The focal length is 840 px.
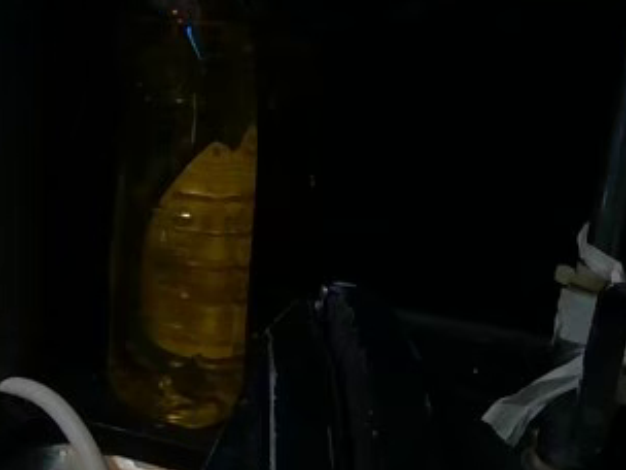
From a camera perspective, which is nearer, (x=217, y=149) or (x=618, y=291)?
(x=618, y=291)

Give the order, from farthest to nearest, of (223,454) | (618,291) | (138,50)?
(138,50)
(618,291)
(223,454)

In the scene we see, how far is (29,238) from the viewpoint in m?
0.436

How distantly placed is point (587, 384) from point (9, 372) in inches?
11.60

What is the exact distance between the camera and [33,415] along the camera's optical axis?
0.429 meters

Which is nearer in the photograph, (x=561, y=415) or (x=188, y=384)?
(x=561, y=415)

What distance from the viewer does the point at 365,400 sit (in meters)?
0.081

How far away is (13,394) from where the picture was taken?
43.9 centimetres

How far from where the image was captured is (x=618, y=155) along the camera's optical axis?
36.2 cm

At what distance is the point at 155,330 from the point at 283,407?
0.371m

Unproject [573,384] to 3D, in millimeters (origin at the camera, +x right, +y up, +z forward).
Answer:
(110, -63, 359)

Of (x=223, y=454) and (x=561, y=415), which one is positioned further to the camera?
(x=561, y=415)

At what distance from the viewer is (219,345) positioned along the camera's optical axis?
1.419 feet

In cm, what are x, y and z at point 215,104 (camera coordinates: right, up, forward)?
(-4.8, 6.4, 39.6)

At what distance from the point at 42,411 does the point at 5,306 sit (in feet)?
0.195

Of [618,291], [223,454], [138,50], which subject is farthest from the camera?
[138,50]

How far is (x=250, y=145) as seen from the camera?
1.315ft

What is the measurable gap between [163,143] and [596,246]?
0.212 metres

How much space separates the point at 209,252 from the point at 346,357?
33.8 centimetres

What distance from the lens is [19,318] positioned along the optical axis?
442mm

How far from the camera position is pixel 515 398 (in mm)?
364

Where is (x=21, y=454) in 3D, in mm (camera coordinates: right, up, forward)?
(-149, -112, 415)
